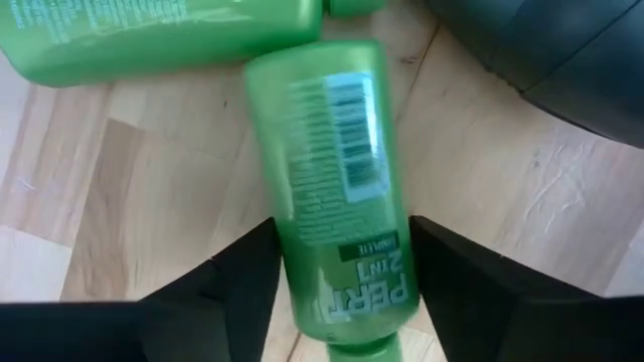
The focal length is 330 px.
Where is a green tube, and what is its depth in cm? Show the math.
Pixel: (337, 171)
Edges: (272, 214), (401, 195)
Span in the image = √((401 − 272)² + (214 − 195)²) = 130 px
Actual span ≈ 3.2 cm
Depth = focal length × actual span / span in the image = 330 × 3.2 / 130 = 8.1 cm
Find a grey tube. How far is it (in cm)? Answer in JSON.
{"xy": [543, 50], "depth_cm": 6.9}
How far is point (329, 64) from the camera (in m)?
0.07
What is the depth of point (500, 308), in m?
0.06
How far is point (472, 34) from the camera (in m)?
0.08
